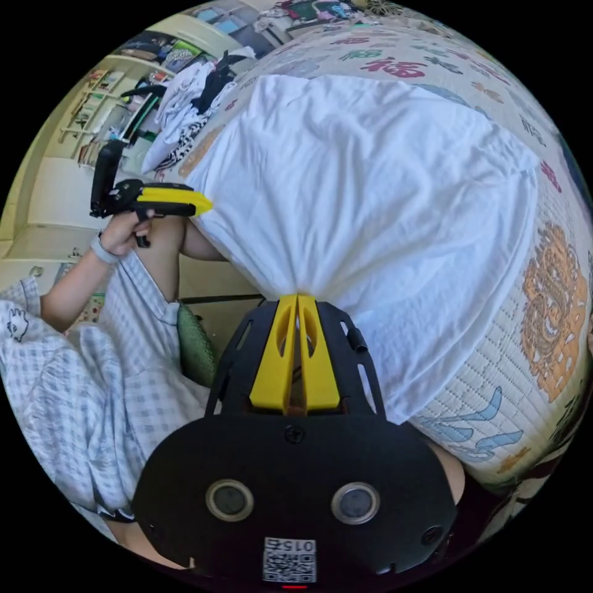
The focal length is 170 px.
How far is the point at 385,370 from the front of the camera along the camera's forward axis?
0.125m

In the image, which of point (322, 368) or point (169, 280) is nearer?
point (322, 368)

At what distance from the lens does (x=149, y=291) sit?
25.5cm

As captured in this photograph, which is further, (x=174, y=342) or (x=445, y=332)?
(x=174, y=342)

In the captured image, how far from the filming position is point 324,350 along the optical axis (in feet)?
0.258

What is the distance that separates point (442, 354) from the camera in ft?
0.313

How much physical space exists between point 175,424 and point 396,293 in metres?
0.254

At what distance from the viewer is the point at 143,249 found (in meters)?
0.264

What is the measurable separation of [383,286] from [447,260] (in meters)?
0.056

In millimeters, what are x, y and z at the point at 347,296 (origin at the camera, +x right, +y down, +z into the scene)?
(43, -3, 136)

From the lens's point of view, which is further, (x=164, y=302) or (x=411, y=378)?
(x=164, y=302)

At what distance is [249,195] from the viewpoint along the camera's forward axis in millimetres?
197

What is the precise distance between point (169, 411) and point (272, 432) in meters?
0.193

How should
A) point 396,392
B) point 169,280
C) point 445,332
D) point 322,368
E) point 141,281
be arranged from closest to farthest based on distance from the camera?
point 322,368, point 445,332, point 396,392, point 141,281, point 169,280

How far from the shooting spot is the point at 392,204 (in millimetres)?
117

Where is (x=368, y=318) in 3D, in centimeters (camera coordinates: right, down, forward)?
(6.0, 1.4, 13.2)

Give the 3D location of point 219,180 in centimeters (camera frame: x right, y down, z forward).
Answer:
(-12.3, -19.9, 23.4)

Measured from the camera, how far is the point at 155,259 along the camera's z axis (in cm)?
28.6

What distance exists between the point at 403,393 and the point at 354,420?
10.4cm

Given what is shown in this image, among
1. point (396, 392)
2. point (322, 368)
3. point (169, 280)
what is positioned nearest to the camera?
point (322, 368)

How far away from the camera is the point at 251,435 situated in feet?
0.142

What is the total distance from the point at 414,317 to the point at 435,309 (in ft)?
0.058

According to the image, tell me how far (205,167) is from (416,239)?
14.92 inches
